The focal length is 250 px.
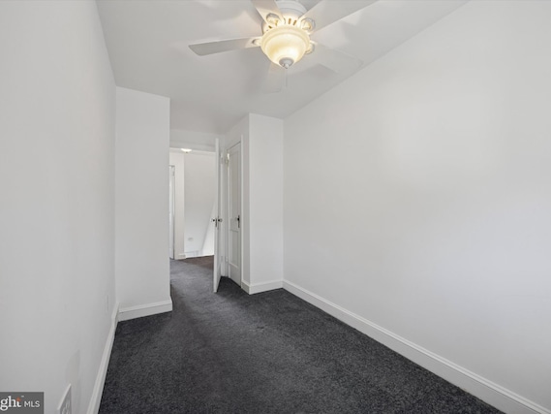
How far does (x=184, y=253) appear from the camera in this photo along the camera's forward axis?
5.88 m

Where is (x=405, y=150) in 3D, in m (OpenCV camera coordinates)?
(1.04, -0.45, 1.95)

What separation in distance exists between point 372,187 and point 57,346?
2.22 m

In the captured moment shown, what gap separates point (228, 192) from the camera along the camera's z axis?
13.8ft

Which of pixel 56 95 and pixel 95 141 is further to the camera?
pixel 95 141

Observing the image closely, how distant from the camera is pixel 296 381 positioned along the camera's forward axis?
1729mm

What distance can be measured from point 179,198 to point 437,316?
533 cm

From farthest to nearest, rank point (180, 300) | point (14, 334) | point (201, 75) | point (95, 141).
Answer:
point (180, 300) → point (201, 75) → point (95, 141) → point (14, 334)

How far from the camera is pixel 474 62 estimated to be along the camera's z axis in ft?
5.05

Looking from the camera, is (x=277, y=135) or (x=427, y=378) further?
(x=277, y=135)

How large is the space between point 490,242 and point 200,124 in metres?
3.71

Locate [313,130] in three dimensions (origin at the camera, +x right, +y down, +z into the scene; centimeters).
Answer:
(47, -94, 304)

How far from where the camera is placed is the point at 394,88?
2.04 meters

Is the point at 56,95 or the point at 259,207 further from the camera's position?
the point at 259,207

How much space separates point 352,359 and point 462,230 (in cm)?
126

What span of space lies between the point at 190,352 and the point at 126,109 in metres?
2.50

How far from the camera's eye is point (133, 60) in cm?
224

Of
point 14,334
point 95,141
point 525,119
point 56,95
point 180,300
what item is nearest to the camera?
point 14,334

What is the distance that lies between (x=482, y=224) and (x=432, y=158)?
55cm

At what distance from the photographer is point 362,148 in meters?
2.34

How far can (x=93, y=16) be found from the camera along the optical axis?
1561 mm

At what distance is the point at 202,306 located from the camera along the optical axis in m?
3.05

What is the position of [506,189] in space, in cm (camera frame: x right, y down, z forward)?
(135, -10, 140)
